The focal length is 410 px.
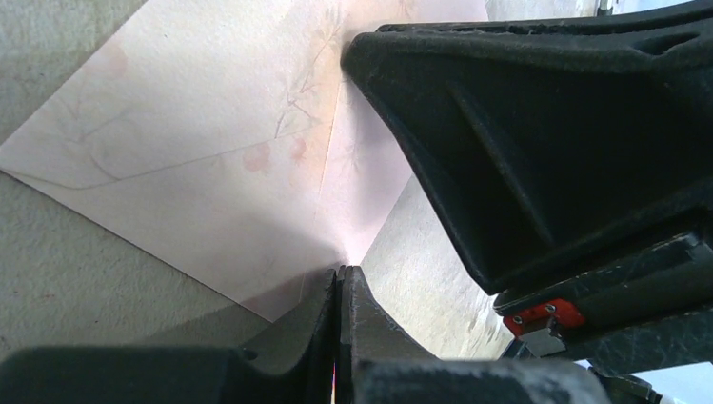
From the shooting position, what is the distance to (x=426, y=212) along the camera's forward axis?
7.84 inches

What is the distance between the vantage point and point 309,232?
13.5 cm

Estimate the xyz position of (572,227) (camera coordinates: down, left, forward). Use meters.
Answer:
(0.006, -0.050, 0.092)

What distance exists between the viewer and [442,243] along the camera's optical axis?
8.80 inches

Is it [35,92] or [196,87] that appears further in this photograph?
[196,87]

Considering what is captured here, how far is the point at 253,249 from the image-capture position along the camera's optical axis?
11.8cm

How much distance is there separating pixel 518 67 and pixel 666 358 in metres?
0.067

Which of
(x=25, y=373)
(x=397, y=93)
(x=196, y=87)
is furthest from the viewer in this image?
(x=397, y=93)

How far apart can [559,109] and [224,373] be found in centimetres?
8.2

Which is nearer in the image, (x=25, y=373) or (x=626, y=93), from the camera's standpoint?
(x=25, y=373)

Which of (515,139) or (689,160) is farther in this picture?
(515,139)

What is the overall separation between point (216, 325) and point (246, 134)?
0.054 meters

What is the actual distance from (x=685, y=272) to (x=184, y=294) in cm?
10.9

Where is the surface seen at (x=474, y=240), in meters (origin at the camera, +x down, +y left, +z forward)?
(0.010, -0.032, 0.109)

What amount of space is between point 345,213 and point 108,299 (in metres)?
0.078

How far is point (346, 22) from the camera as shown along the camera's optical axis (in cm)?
12.3

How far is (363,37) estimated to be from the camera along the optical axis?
0.382ft

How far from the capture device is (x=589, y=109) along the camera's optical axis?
0.082 meters

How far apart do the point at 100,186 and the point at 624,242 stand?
0.106 metres

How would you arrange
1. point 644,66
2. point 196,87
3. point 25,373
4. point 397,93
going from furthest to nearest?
point 397,93 → point 196,87 → point 644,66 → point 25,373

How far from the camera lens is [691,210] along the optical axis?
7.1cm

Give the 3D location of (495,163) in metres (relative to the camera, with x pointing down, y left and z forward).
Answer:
(-0.009, -0.033, 0.096)

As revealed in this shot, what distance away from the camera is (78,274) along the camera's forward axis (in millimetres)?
84
